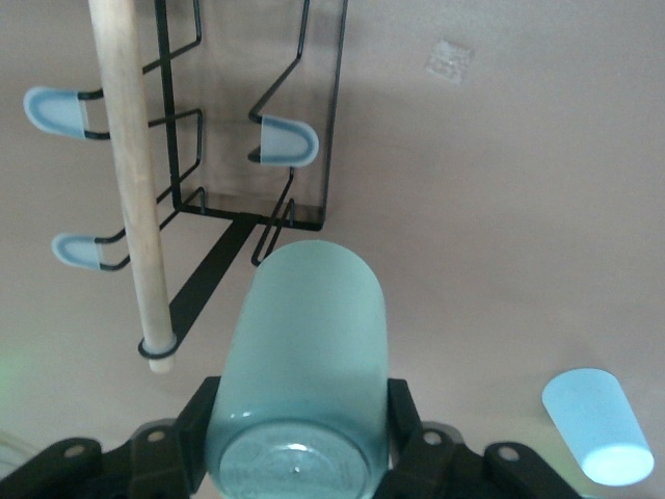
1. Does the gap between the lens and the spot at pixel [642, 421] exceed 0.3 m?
Yes.
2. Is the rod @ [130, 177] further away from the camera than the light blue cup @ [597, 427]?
No.
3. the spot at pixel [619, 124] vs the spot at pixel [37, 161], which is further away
The spot at pixel [37, 161].
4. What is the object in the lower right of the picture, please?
A light blue cup
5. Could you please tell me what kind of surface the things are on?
They are on a plain, pale greyish-beige surface.
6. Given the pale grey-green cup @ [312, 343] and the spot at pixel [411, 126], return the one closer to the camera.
The pale grey-green cup @ [312, 343].
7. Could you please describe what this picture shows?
A black gripper holds a pale green cup near a black wire rack with blue-tipped prongs and a wooden rod, while a light blue cup lies off to the right.
